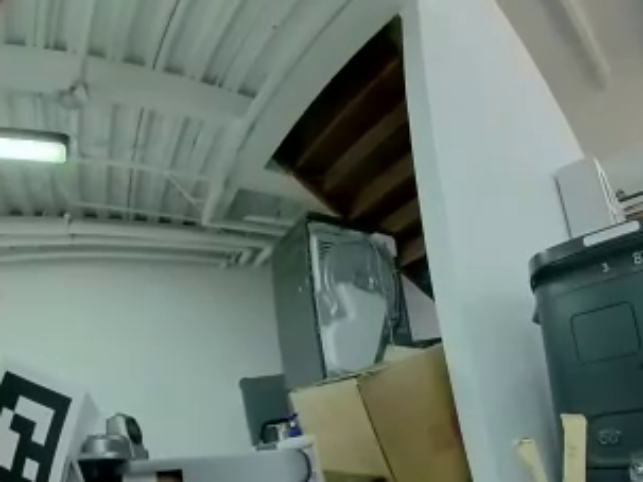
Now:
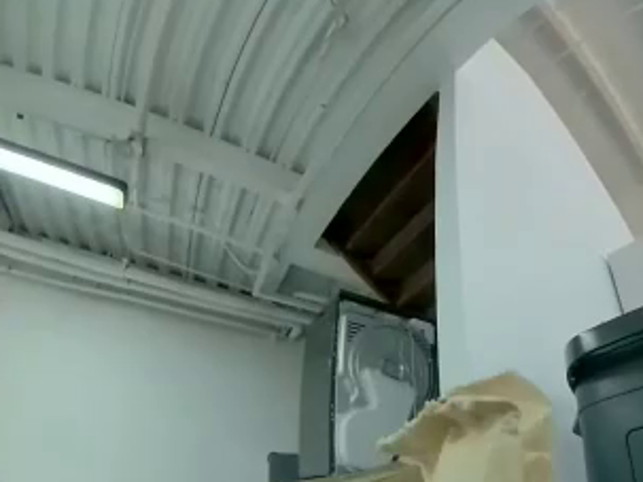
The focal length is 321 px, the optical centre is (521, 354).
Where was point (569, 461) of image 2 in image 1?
[532, 342]
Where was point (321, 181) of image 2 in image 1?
[273, 103]
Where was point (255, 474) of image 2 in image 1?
[228, 401]
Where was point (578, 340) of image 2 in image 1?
[537, 257]
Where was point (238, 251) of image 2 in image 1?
[182, 182]
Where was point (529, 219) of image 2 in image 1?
[489, 145]
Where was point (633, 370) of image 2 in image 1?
[574, 276]
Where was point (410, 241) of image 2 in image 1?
[364, 156]
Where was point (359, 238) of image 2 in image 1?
[310, 155]
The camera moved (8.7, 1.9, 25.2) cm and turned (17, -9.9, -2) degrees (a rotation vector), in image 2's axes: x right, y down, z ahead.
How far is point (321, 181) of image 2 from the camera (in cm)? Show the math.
Same point in image 1: (273, 103)
Lens distortion: too large to triangulate
Depth by eye ≈ 150.0 cm
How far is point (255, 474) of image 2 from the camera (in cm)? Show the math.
Same point in image 1: (228, 401)
Lens distortion: too large to triangulate
Depth by eye ≈ 226.5 cm
